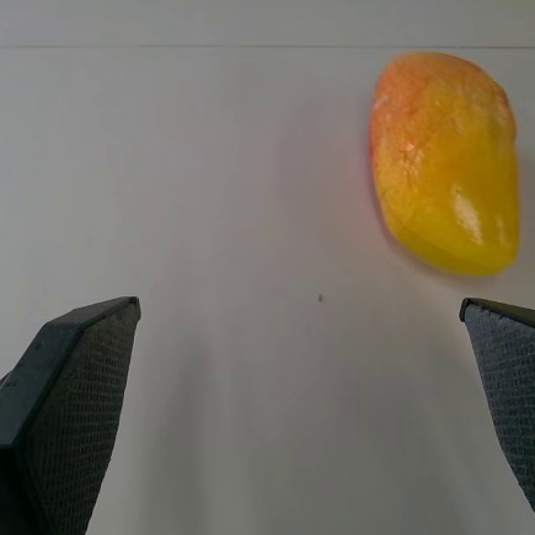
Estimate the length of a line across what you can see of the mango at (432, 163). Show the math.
Actual size ≈ 4.8 cm
Edge pixels: (372, 166), (516, 161)
Size in the image = √((516 − 372)² + (166 − 161)²) = 144 px
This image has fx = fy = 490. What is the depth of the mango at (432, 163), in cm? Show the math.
Distance = focal length × actual size / size in the image = 490 × 4.8 / 144 = 16.3 cm
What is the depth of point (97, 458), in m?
0.079
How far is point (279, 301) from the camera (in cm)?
16.6
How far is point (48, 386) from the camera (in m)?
0.064
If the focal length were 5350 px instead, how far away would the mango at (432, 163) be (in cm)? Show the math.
Distance = focal length × actual size / size in the image = 5350 × 4.8 / 144 = 178.3 cm
